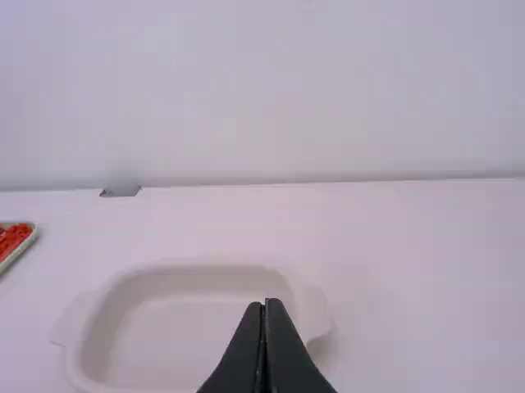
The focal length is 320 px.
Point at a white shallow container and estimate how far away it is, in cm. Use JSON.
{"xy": [153, 332], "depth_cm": 31.6}
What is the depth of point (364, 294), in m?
0.36
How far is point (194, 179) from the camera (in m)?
0.60
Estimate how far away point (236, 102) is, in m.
0.54
